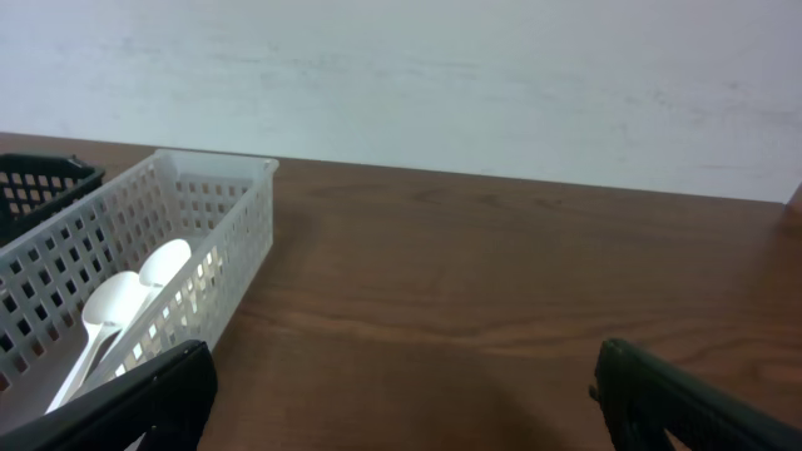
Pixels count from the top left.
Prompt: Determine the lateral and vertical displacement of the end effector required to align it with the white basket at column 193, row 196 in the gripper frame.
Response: Shift 203 mm to the left and 70 mm down.

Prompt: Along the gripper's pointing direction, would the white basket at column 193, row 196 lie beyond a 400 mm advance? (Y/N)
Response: N.

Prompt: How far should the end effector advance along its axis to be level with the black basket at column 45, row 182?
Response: About 283 mm along the axis.

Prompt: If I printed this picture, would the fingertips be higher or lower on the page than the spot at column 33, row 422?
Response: The fingertips are higher in the picture.

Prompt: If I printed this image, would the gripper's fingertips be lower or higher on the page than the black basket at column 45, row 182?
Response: In the image, the gripper's fingertips appear lower than the black basket at column 45, row 182.

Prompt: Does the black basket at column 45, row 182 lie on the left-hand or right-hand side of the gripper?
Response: Left, no doubt.

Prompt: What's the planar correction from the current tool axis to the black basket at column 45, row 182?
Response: To line the gripper up with the black basket at column 45, row 182 in its own frame, it should move 329 mm to the left and 49 mm down.

